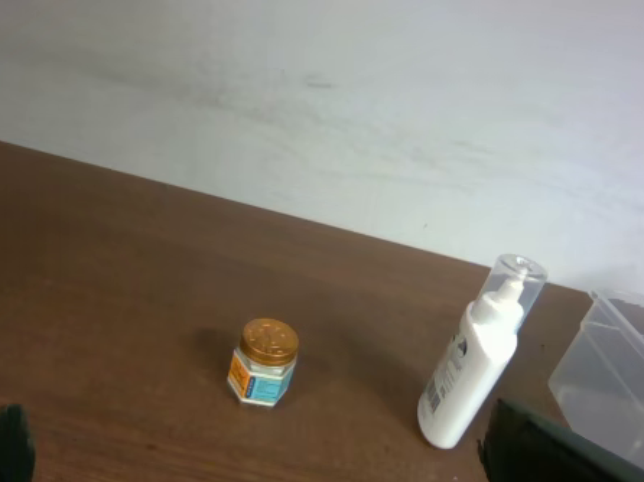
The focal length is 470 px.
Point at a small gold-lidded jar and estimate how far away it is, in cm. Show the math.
Position in the image: (263, 365)
Endpoints: (249, 403), (277, 320)
Span in the image = √((277 − 249)² + (403 − 320)²) = 88 px
Real span ≈ 6.0 cm
Depth = focal length × real span ÷ span in the image = 470 × 6.0 ÷ 88 = 32.0 cm
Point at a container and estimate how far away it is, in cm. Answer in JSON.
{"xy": [638, 375], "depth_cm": 30.7}
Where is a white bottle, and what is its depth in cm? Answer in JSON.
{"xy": [481, 348], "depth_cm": 28.1}
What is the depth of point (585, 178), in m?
0.552
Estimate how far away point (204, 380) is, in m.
0.336
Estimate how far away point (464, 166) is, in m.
0.569
